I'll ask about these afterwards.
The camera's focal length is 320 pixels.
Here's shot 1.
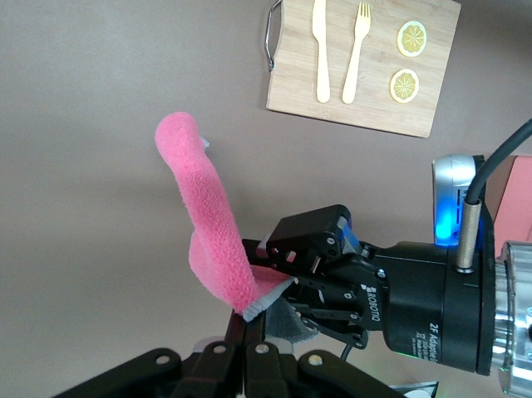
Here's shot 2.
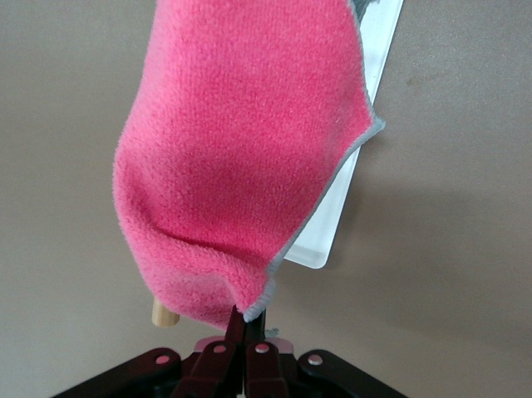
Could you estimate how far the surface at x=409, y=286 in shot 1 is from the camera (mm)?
about 202 mm

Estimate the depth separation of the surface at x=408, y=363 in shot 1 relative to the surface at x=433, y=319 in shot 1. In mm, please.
about 619 mm

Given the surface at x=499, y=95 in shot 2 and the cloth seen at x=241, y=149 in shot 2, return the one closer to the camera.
the cloth seen at x=241, y=149 in shot 2

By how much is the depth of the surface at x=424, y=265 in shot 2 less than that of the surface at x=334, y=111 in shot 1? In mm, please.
325 mm

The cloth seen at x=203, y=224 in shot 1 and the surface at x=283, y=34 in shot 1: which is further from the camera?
the surface at x=283, y=34 in shot 1

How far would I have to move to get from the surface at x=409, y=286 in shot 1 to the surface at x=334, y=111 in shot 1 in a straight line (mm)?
about 433 mm

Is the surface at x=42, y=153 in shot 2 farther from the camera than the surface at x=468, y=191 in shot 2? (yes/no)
yes

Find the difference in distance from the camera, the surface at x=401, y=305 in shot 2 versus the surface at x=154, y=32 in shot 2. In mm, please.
about 141 mm

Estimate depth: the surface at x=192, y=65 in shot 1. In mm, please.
about 490 mm

